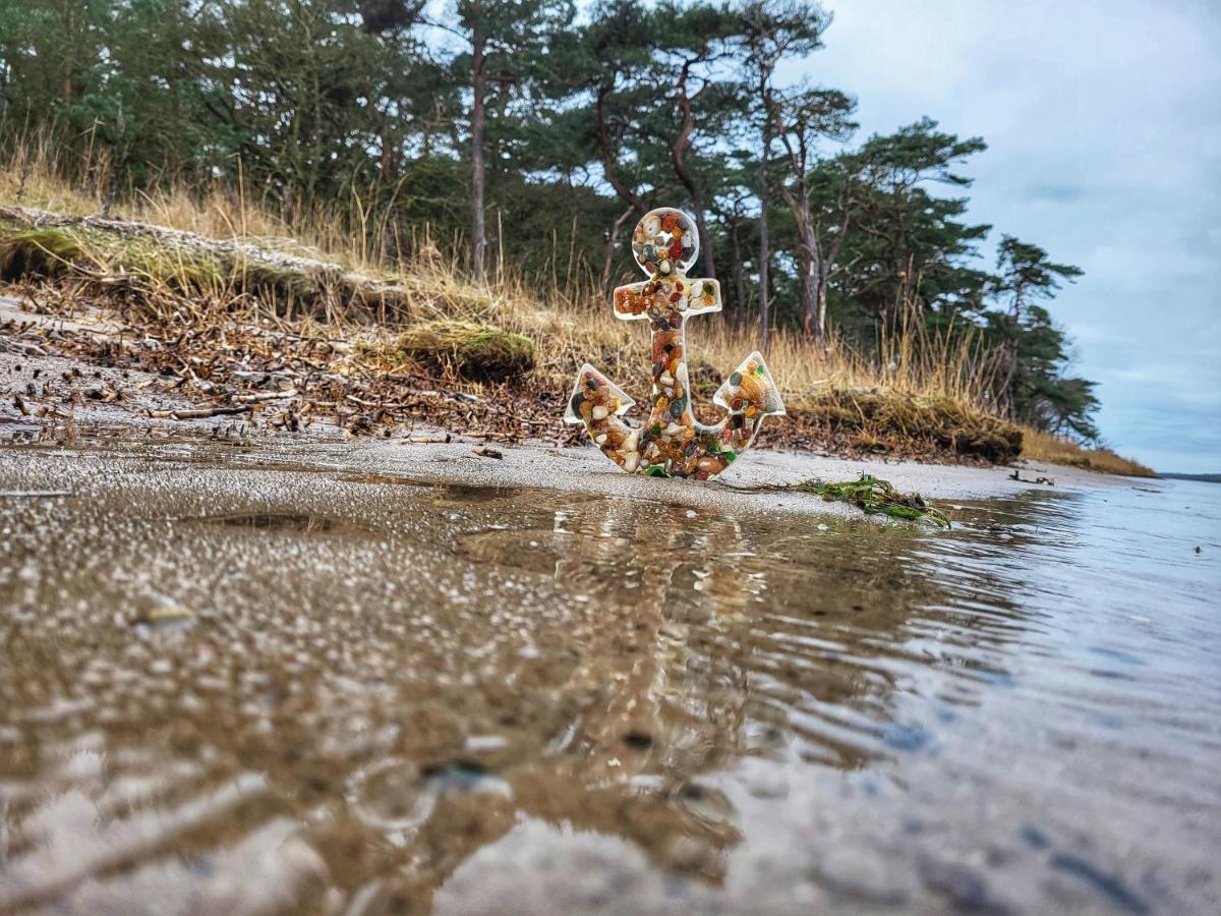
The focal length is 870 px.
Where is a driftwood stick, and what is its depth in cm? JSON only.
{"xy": [199, 413], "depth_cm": 158.6}
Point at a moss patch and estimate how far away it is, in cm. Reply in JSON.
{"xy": [468, 349], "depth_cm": 258.4}
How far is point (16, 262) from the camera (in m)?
2.554
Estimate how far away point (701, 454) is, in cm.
141.2
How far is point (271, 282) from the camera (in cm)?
294.8
